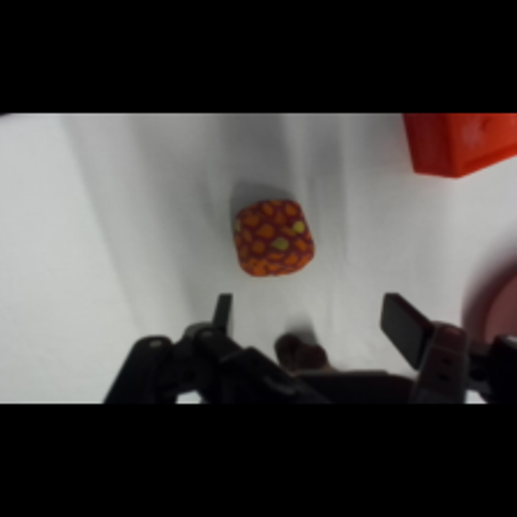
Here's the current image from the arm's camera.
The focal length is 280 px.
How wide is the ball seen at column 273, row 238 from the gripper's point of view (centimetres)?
Probably around 5.9 cm.
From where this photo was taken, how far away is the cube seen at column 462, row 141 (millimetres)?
Around 189 mm.
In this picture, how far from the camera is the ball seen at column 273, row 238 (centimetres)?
Maybe 21.2 cm.
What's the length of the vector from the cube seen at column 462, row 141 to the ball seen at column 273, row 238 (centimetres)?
They're about 14.4 cm apart.
